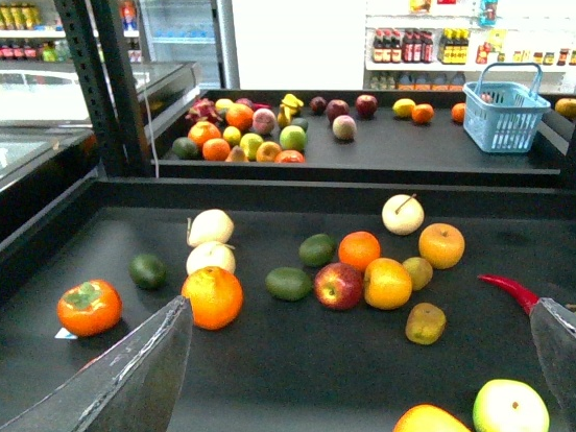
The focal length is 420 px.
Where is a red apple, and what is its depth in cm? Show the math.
Pixel: (337, 283)
Endpoints: (314, 285), (362, 285)
Apparent size = 362 − 314 = 48 px
Real size ≈ 8.0 cm
Depth = focal length × real size ÷ apparent size = 420 × 8.0 ÷ 48 = 70.0 cm
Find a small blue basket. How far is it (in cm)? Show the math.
Pixel: (502, 123)
Endpoints: (466, 108), (549, 108)
Apparent size = 549 − 466 = 83 px
Real size ≈ 26.7 cm
Depth = focal length × real size ÷ apparent size = 420 × 26.7 ÷ 83 = 135.1 cm
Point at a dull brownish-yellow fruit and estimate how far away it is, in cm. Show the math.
Pixel: (425, 325)
Endpoints: (416, 342), (434, 306)
Apparent size = √((434 − 416)² + (342 − 306)²) = 40 px
Real size ≈ 6.4 cm
Depth = focal length × real size ÷ apparent size = 420 × 6.4 ÷ 40 = 67.2 cm
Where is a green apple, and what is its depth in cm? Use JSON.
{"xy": [510, 417], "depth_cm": 48.0}
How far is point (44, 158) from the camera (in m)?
0.91
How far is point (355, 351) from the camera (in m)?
0.63
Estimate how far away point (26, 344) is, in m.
0.65
